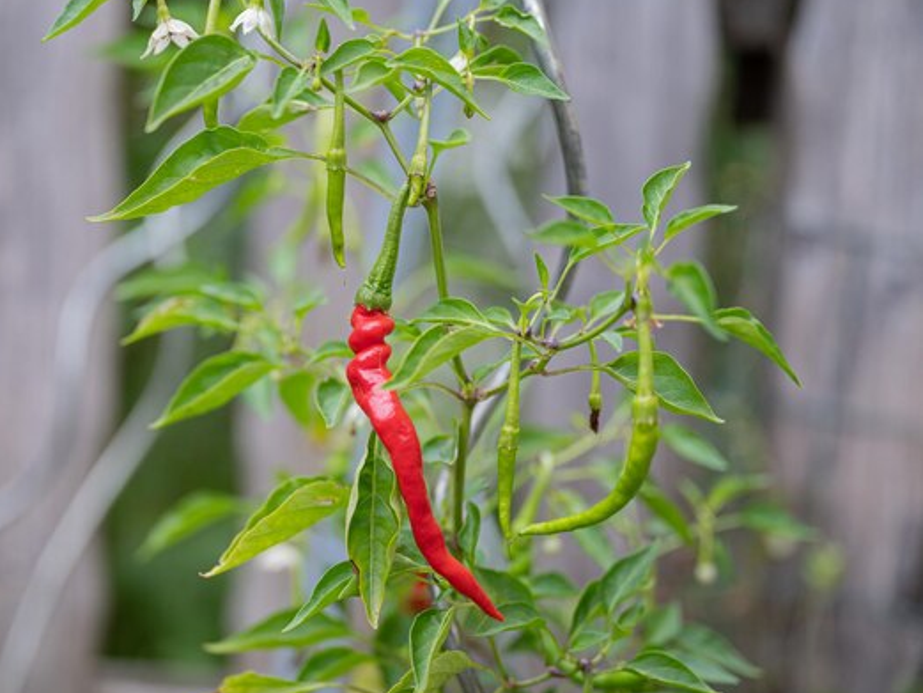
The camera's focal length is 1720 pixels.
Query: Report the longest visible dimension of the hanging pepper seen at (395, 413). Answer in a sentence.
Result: The real-world length of the hanging pepper seen at (395, 413) comes to approximately 13.6 cm.
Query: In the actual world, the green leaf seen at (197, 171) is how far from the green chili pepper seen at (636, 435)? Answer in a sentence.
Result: From the green leaf seen at (197, 171) to the green chili pepper seen at (636, 435) it is 15.2 cm.
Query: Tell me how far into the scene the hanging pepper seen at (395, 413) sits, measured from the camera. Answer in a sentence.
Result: Looking through the camera, the hanging pepper seen at (395, 413) is about 53.6 cm away.
